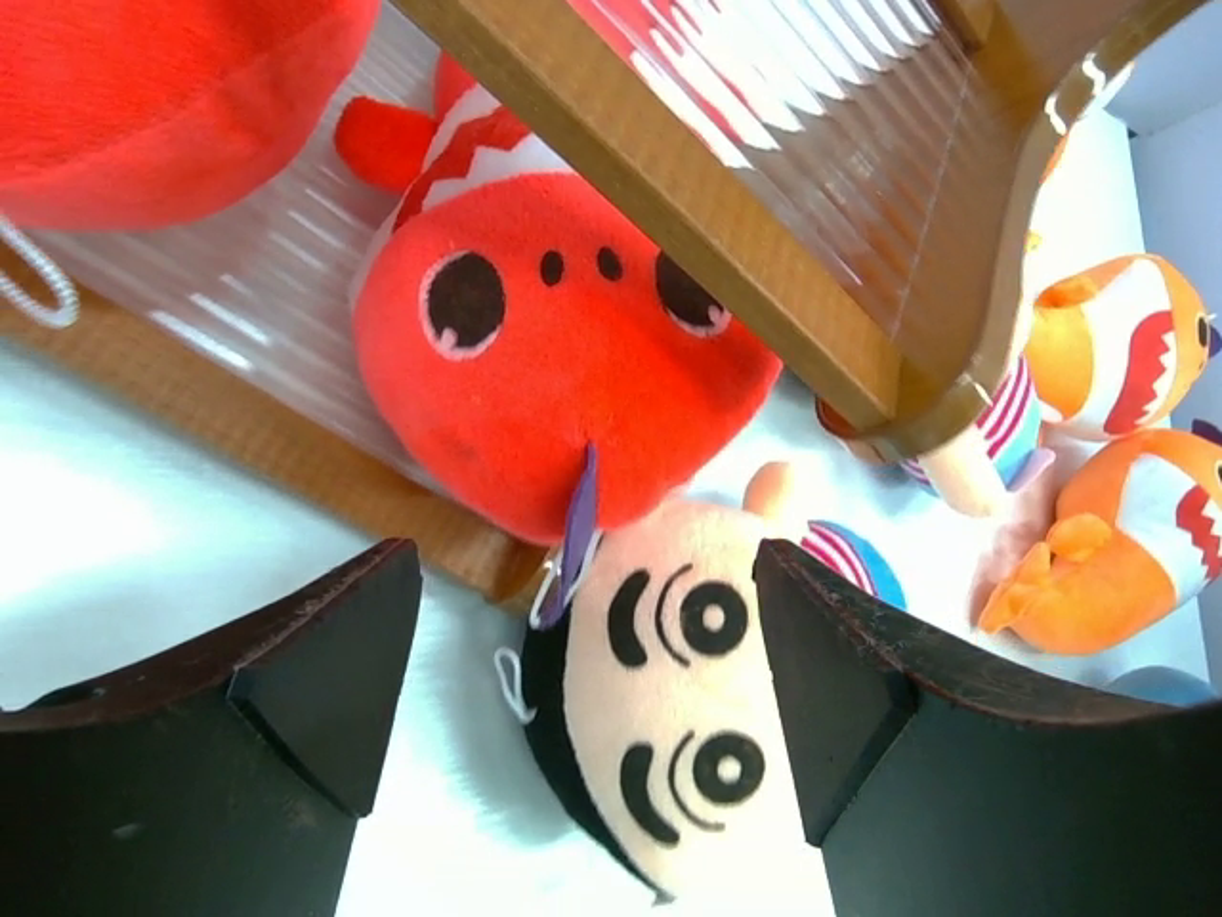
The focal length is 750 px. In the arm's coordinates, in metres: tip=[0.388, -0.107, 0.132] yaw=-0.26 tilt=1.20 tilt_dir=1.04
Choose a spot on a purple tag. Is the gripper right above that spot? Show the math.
Purple tag: pixel (583, 511)
Where the gripper would land: (392, 586)
Error right in the picture ≈ 0.008 m
Error up in the picture ≈ 0.012 m
Picture right, in the arm's axes = (cos(yaw), sin(yaw)) = (cos(-0.26), sin(-0.26)) = (0.966, -0.257)
Picture up, in the arm's axes = (-sin(yaw), cos(yaw)) = (0.257, 0.966)
Move = error right × picture right + error up × picture up = 0.008 × (0.966, -0.257) + 0.012 × (0.257, 0.966) = (0.011, 0.010) m
Target = tip + move = (0.388, -0.107) + (0.011, 0.010) = (0.399, -0.097) m
Length of the move = √(0.011² + 0.010²) = 0.015 m
Lined up (within 0.02 m)? 0.015 < 0.02, so yes
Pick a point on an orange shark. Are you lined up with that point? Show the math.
Orange shark: pixel (1121, 342)
Where the gripper would land: (392, 586)
Error right in the picture ≈ 0.411 m
Error up in the picture ≈ 0.158 m
Picture right, in the arm's axes = (cos(yaw), sin(yaw)) = (cos(-0.26), sin(-0.26)) = (0.966, -0.257)
Picture up, in the arm's axes = (-sin(yaw), cos(yaw)) = (0.257, 0.966)
Move = error right × picture right + error up × picture up = 0.411 × (0.966, -0.257) + 0.158 × (0.257, 0.966) = (0.438, 0.047) m
Target = tip + move = (0.388, -0.107) + (0.438, 0.047) = (0.826, -0.060) m
Length of the move = √(0.438² + 0.047²) = 0.441 m
Lined up (within 0.02 m)? 0.441 ≥ 0.02, so no
